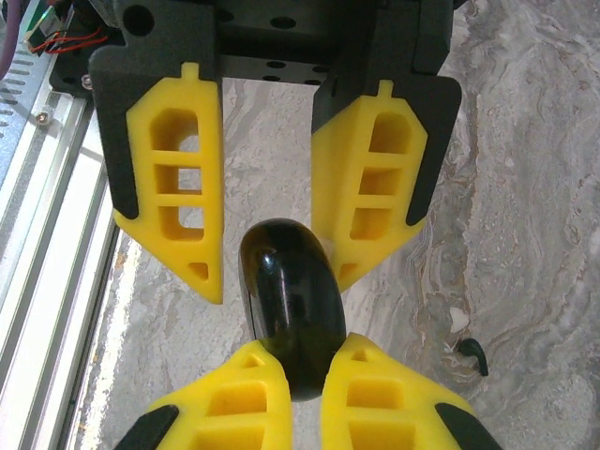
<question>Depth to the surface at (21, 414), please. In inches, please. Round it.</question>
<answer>10 inches, roughly.</answer>
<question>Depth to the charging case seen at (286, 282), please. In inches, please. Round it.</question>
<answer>3 inches, roughly.</answer>
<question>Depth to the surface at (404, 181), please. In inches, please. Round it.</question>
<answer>4 inches, roughly.</answer>
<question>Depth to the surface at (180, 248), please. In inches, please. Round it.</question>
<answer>4 inches, roughly.</answer>
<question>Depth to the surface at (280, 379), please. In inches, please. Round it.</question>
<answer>3 inches, roughly.</answer>
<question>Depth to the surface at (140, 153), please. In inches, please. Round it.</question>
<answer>3 inches, roughly.</answer>
